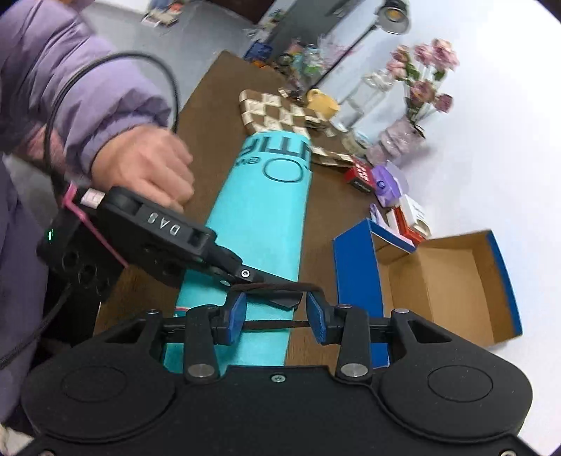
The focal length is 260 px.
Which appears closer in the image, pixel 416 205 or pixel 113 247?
pixel 113 247

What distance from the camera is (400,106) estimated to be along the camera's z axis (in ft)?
3.354

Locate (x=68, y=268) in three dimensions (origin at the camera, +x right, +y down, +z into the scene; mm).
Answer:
(-141, 24, 133)

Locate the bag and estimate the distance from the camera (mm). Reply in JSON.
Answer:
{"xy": [259, 225], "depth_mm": 199}

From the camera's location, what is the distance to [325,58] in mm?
1904

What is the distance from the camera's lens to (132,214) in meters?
0.140

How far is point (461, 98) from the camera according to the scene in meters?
0.742

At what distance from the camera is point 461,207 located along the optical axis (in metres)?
0.682

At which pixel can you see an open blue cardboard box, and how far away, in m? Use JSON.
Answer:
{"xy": [449, 281], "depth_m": 0.530}

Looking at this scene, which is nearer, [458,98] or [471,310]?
[471,310]

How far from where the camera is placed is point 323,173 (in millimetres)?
635

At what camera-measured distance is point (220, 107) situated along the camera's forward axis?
1.775ft

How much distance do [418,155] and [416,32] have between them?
100.2 cm

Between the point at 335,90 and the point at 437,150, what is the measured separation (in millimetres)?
1187

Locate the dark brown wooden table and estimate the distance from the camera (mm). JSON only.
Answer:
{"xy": [330, 225], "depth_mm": 552}

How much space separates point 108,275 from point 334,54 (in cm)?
244.2

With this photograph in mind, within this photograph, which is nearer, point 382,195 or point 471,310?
point 471,310

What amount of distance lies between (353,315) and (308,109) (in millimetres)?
734

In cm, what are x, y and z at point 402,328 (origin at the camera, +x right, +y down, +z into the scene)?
(4.2, 3.2, 7.5)

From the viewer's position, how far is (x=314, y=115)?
70.3cm
